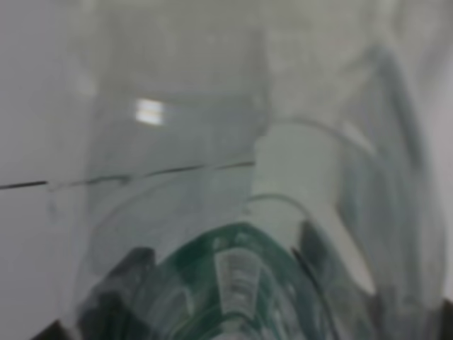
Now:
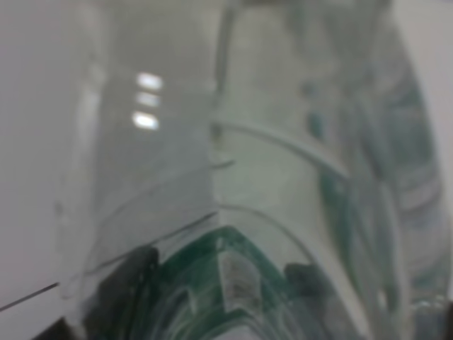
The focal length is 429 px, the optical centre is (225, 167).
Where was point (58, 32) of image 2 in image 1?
out of view
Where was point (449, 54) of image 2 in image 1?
out of view
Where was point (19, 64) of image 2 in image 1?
out of view
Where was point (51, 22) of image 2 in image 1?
out of view
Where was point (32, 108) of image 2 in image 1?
out of view
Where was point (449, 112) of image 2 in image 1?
out of view
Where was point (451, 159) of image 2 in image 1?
out of view
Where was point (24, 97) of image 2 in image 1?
out of view
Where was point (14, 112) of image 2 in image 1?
out of view
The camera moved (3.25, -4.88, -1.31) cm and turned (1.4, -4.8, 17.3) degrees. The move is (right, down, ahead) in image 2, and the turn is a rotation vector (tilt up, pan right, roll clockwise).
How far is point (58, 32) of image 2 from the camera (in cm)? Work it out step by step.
Same point in image 1: out of view, so can't triangulate
Depth ≈ 24.6 cm
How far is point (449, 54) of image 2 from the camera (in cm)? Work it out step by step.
Same point in image 1: out of view, so can't triangulate
Depth ≈ 22.3 cm
